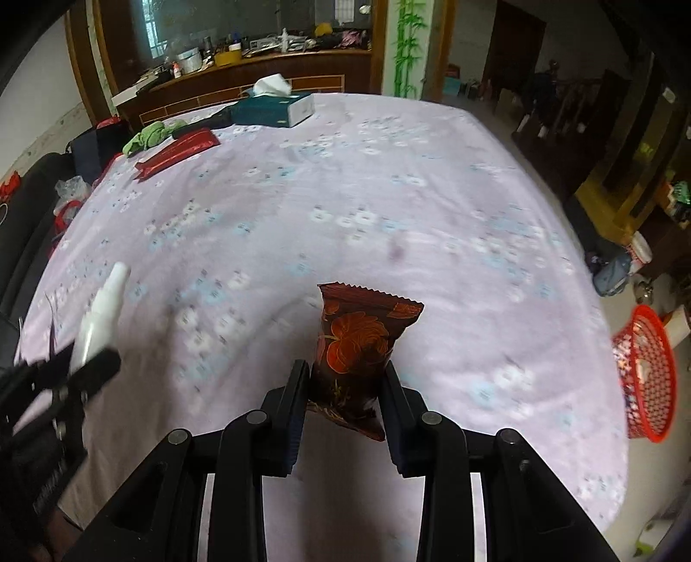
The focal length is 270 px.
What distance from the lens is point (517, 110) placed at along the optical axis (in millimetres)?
2077

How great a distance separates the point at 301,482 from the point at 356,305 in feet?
0.445

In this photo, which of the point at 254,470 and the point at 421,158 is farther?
the point at 421,158

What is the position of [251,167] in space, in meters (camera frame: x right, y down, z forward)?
(-0.131, -0.194, 0.342)

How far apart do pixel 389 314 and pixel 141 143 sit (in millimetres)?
667

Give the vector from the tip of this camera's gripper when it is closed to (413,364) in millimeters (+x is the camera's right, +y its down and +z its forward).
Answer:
(57, 16, 70)

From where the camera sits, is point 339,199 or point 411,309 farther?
point 339,199

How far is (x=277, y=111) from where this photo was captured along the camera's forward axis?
385 mm

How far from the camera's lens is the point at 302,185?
0.314 meters

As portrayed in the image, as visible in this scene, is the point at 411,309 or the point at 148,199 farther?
the point at 148,199

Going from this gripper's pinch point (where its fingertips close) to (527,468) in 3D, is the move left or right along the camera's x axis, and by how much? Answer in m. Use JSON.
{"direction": "right", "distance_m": 0.049}

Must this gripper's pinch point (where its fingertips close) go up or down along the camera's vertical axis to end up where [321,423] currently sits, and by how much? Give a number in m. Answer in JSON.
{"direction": "down", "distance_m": 0.053}

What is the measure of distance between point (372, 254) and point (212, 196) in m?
0.230

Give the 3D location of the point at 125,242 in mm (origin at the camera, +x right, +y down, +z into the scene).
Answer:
(-297, -77, 272)

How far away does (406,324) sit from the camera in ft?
0.353

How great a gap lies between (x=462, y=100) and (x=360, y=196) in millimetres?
4043

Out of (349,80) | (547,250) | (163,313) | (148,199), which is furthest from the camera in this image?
(349,80)

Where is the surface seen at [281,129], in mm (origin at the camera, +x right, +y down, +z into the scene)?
(-109, -312, 410)

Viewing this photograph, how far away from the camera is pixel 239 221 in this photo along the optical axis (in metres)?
0.281

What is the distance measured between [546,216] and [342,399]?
0.403 m

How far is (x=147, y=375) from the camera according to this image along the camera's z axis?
189 millimetres

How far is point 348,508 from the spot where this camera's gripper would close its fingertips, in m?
0.110

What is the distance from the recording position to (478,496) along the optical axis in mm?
139

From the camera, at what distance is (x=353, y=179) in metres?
0.322

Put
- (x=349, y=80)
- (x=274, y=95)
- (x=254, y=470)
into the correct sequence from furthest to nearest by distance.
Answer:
(x=349, y=80) > (x=274, y=95) > (x=254, y=470)

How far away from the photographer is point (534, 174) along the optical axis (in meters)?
1.785

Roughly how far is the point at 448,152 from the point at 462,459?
45.9cm
